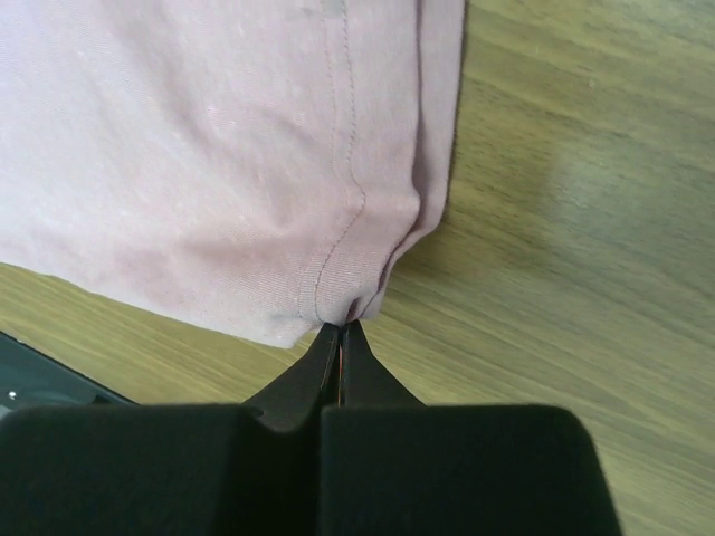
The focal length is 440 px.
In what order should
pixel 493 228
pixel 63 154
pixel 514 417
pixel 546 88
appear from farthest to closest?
1. pixel 63 154
2. pixel 493 228
3. pixel 546 88
4. pixel 514 417

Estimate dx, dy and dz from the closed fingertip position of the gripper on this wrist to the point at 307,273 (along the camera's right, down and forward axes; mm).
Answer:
(-12, -19, 5)

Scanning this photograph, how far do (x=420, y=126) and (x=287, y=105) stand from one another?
0.043 metres

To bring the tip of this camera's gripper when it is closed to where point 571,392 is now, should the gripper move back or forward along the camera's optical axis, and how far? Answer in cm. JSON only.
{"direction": "forward", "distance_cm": 1.9}

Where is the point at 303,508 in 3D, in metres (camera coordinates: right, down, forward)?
(-0.008, 0.034, 0.062)

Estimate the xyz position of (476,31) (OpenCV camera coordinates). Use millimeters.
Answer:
(29, -61, 110)

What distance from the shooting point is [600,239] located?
0.427ft

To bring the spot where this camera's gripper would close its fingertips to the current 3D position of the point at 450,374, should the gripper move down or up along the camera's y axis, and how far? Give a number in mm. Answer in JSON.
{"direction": "down", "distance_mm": 24}

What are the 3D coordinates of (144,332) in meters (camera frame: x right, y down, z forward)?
(-0.123, 0.035, 0.248)

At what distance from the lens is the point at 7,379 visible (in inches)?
14.31

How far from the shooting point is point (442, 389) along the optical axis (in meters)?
0.191

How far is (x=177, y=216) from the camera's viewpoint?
0.181 m

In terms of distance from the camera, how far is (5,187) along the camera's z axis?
0.208m

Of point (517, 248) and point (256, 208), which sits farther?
point (256, 208)

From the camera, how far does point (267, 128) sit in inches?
5.69

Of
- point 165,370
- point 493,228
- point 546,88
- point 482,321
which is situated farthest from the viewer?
point 165,370

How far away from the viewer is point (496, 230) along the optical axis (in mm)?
140

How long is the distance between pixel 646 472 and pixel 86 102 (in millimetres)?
265

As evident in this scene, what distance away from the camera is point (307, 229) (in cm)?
15.8

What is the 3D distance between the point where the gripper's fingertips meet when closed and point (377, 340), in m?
0.041

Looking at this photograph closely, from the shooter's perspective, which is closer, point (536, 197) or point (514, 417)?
point (514, 417)

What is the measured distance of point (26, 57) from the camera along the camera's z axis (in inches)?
6.32

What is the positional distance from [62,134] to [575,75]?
18.8 centimetres

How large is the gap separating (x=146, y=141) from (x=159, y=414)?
0.511ft

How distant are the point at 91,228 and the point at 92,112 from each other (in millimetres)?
62

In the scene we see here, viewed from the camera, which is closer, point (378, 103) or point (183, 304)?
point (378, 103)

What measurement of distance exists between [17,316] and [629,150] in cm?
35.7
